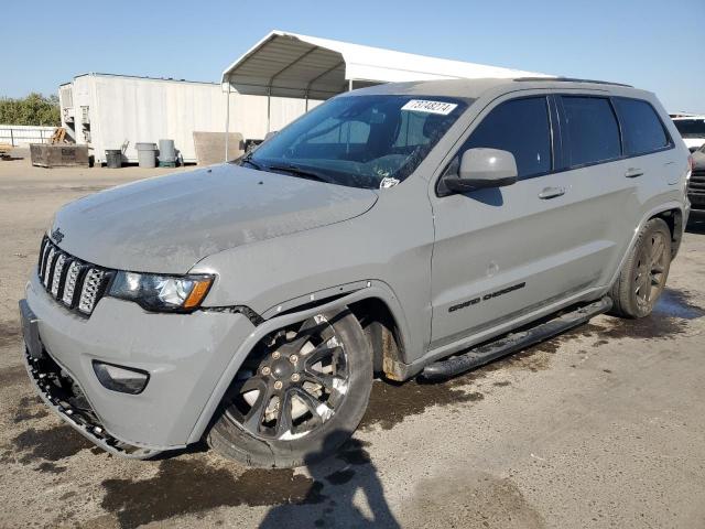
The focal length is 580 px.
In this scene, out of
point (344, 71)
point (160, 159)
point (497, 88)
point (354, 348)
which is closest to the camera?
point (354, 348)

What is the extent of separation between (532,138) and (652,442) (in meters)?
1.91

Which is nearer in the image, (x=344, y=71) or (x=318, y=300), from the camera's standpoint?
(x=318, y=300)

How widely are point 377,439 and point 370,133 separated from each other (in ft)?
5.96

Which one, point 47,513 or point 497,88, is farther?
point 497,88

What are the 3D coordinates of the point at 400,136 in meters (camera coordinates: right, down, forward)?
(0.28, -0.75, 3.41)

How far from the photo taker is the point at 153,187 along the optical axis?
322 centimetres

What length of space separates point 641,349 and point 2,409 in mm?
4404

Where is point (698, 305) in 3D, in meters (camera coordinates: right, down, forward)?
(3.37, 0.40, 5.67)

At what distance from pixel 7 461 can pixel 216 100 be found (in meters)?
22.0

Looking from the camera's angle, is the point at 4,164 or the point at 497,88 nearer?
the point at 497,88

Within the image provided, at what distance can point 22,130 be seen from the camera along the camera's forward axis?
3656 cm

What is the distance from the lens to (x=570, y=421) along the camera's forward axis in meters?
3.36

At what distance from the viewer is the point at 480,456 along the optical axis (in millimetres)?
2971

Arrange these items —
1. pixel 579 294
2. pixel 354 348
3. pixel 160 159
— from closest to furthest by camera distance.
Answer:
pixel 354 348 < pixel 579 294 < pixel 160 159

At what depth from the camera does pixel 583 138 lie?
4059mm

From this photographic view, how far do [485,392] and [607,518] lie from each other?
1241mm

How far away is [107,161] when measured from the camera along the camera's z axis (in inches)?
841

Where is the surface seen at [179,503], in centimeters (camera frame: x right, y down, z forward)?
(-76, 104, 255)

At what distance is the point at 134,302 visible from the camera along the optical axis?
2322mm

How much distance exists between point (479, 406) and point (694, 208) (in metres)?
7.77

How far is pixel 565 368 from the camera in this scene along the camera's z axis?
4121 millimetres

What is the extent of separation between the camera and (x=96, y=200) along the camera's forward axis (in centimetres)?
316
